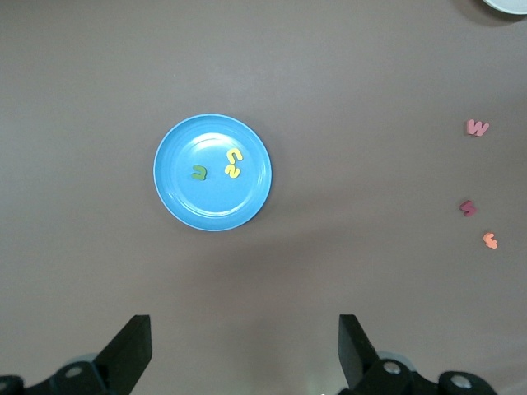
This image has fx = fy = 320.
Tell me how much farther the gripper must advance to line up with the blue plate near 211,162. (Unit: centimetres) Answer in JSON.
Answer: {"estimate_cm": 39}
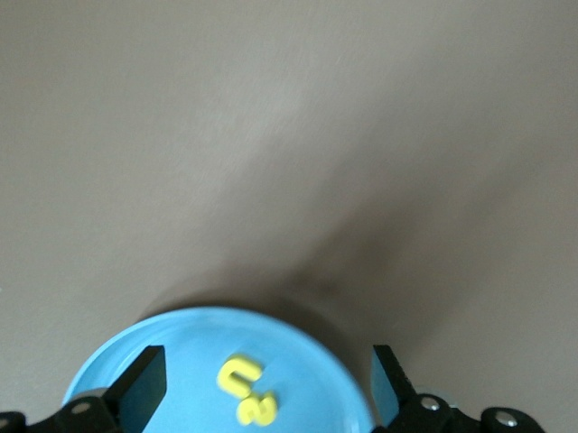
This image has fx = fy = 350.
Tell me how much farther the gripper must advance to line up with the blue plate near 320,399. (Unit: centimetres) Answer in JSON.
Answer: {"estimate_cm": 5}
